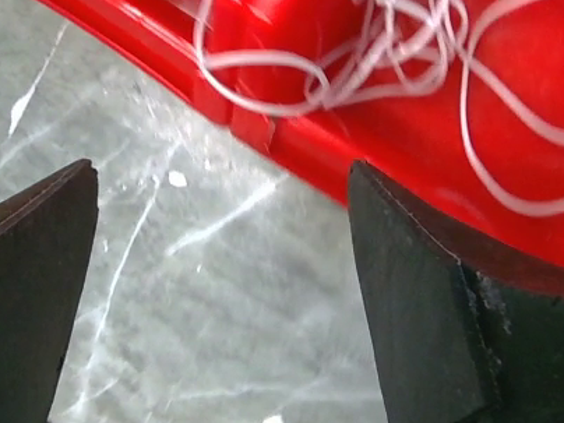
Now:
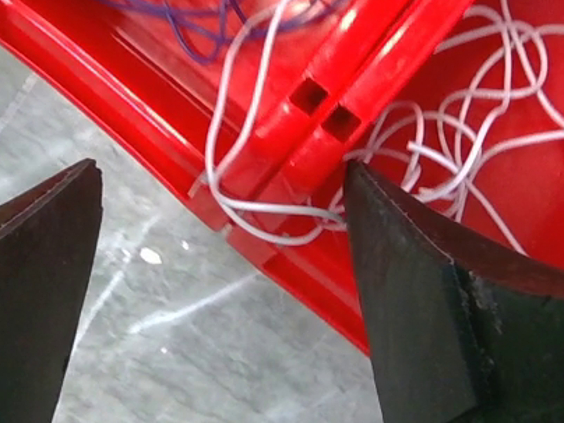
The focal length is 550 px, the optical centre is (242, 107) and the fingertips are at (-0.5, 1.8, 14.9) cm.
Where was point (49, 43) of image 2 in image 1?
out of view
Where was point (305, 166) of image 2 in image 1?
[267, 12]
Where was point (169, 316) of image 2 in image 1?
[200, 234]
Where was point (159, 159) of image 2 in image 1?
[164, 67]
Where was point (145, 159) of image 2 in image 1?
[153, 70]
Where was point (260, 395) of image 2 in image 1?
[293, 303]
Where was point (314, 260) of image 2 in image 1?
[314, 134]
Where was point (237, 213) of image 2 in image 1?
[226, 87]
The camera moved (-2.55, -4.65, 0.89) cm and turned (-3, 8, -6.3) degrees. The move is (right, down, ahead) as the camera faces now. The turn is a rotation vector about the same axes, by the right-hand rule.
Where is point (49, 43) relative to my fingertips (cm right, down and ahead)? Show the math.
Match in image 1: out of view, so can't triangulate
Depth by eye ≈ 17.9 cm
Right of the camera = (x - centre x) * depth / focal length = (49 - 242) * 17.9 / 550 = -6.3 cm
Down from the camera = (y - centre y) * depth / focal length = (43 - 107) * 17.9 / 550 = -2.1 cm
From the fingertips = (right, down, depth) - fingertips = (-6.3, -2.1, 17.9) - (-0.5, 1.8, 14.9) = (-5.8, -3.9, 3.0) cm
Between the fingers? no
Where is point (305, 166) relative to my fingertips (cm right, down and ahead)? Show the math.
Match in image 1: (267, 12)
Lens distortion: small
With the camera's turn undone = (267, 12) rotated by (3, -8, 6.3) degrees = (202, -19)
Parallax in y = -19 - 166 = -185 px
Pixels from centre = -19 - 107 = -126 px
Depth = (focal length * move down - pixels from centre * move ahead) / parallax = (550 * (-4.65) - (-126) * 0.89) / (-185) = (-2557.5 - (-112.14)) / (-185) = -2445.36 / (-185) = 13.2 cm
Right of the camera = (x - centre x) * depth / focal length = (305 - 242) * 13.2 / 550 = 1.5 cm
Down from the camera = (y - centre y) * depth / focal length = (166 - 107) * 13.2 / 550 = 1.4 cm
From the fingertips = (right, down, depth) - fingertips = (1.5, 1.4, 13.2) - (-0.5, 1.8, 14.9) = (2.0, -0.4, -1.7) cm
Between the fingers? maybe
